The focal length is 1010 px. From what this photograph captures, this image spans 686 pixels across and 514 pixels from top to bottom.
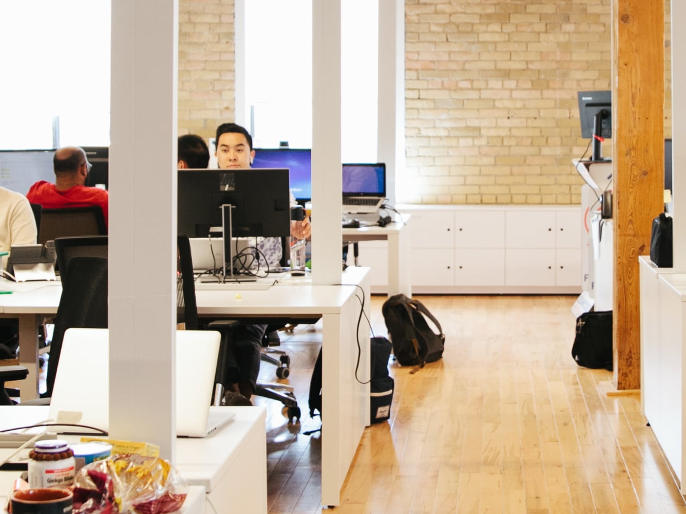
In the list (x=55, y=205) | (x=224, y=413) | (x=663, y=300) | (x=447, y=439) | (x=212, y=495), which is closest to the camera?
(x=212, y=495)

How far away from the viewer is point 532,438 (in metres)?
4.34

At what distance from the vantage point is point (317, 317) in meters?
3.61

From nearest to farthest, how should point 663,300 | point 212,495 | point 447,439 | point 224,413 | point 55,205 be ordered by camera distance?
point 212,495 → point 224,413 → point 663,300 → point 447,439 → point 55,205

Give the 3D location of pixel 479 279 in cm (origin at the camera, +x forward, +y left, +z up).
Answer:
(886, -120, -20)

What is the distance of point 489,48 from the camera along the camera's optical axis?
8976mm

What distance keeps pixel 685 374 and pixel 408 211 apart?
5.67m

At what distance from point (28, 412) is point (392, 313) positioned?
388 centimetres

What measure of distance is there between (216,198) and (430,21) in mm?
5317

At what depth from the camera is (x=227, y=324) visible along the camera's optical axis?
3.80 meters

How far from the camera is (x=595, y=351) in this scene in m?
5.70

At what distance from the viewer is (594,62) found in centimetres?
880

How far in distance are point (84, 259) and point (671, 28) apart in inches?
91.4

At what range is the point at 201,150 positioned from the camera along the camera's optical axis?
5.35 metres

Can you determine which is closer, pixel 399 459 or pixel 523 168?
pixel 399 459

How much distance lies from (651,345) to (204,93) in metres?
6.08

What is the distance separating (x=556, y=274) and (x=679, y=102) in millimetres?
5017

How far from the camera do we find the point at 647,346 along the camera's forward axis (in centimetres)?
416

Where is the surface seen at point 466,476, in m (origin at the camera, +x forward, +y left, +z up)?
(3.82, -0.47, -0.84)

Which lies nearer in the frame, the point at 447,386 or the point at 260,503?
the point at 260,503

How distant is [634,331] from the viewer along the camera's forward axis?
5.03 metres

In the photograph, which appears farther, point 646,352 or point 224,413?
point 646,352

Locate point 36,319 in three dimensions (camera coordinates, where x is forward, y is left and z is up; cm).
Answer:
(390, 112, -23)
